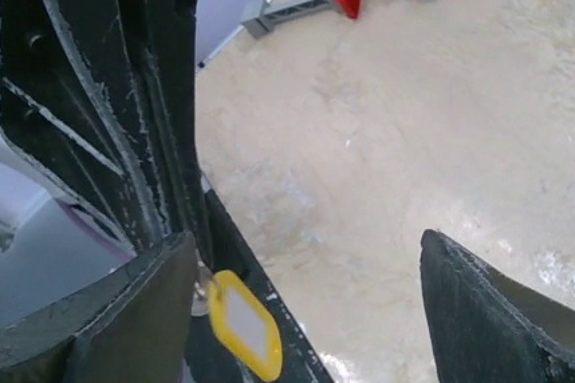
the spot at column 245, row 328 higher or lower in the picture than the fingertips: Lower.
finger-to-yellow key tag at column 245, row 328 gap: 0.033 m.
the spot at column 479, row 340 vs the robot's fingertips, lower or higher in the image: Lower.
